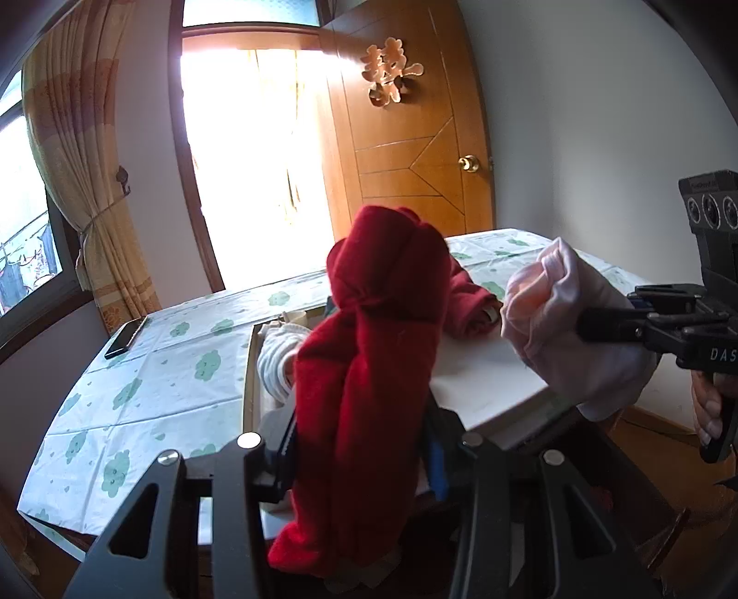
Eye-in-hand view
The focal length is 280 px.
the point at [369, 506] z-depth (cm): 7.0
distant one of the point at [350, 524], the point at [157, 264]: point at [157, 264]
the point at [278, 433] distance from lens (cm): 7.3
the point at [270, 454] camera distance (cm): 6.6
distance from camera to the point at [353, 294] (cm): 8.5
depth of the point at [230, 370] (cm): 27.6
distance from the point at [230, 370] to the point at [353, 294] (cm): 24.5
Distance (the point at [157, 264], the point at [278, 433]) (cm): 98.1
